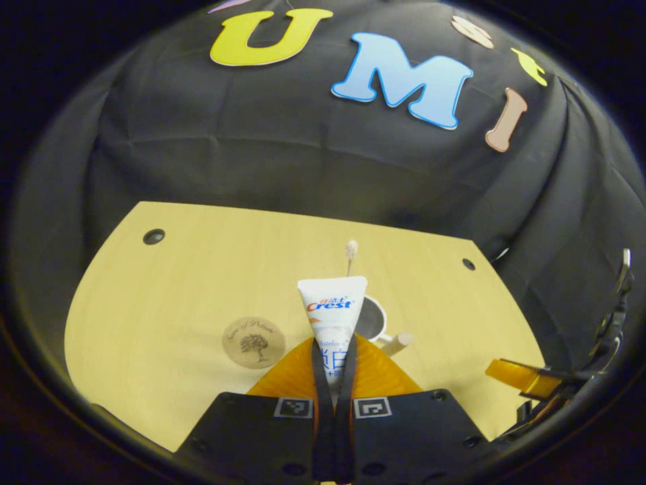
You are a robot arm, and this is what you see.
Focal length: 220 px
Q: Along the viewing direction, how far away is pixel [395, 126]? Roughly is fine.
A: 50 centimeters
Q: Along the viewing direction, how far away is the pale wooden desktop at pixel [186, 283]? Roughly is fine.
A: 29 centimeters
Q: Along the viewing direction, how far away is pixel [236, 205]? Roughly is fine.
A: 63 centimeters
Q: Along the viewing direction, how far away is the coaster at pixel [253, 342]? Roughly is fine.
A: 25 centimeters
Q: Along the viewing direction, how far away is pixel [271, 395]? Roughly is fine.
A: 7 centimeters
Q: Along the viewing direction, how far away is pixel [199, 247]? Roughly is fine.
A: 36 centimeters
